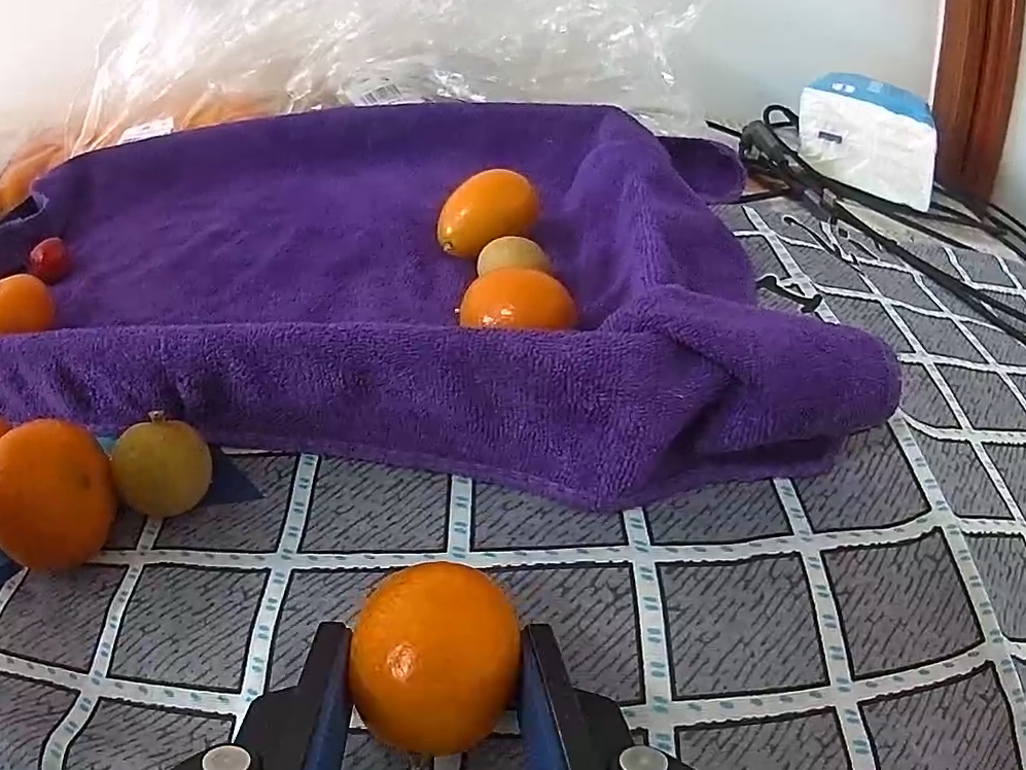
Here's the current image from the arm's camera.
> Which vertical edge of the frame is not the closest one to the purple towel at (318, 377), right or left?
right
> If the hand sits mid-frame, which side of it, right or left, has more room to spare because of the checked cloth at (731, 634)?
left
